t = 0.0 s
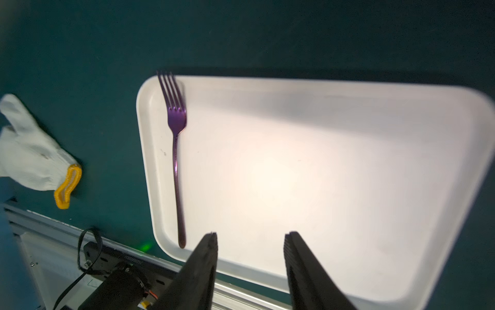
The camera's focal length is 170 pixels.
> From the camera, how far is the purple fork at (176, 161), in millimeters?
~200 mm
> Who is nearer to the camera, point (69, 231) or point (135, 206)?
point (135, 206)
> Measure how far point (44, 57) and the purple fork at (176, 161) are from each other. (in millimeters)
~203 mm
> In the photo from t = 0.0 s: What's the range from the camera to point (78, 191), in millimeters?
~261 mm
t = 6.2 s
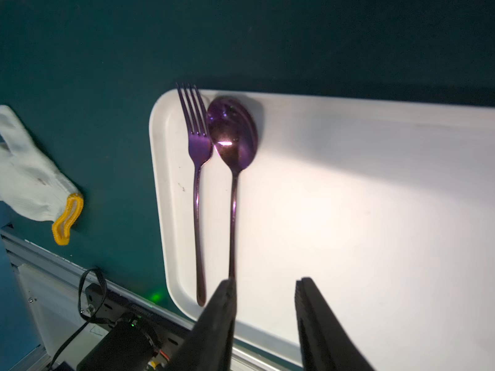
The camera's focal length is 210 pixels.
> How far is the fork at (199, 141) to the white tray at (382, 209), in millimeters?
~142 mm
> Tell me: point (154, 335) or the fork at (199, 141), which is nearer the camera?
the fork at (199, 141)
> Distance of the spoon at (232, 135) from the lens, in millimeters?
~147 mm
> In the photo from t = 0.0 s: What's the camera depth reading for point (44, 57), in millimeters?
~211 mm
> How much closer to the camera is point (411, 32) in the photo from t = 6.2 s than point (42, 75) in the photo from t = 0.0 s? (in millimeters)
115 mm
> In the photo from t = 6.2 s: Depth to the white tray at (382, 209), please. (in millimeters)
~135 mm
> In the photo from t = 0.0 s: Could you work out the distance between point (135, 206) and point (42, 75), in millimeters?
~192 mm
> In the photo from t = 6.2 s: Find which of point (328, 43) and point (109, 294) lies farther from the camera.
point (109, 294)
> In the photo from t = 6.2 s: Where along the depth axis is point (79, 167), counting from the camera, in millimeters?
~240 mm
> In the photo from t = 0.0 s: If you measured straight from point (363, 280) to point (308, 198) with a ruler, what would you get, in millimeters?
~106 mm
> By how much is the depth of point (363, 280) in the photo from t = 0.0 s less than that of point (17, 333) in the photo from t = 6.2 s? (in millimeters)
240 mm
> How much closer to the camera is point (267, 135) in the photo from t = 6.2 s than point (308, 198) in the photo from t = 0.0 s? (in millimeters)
28 mm
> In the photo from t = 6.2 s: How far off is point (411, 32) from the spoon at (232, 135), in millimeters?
~115 mm
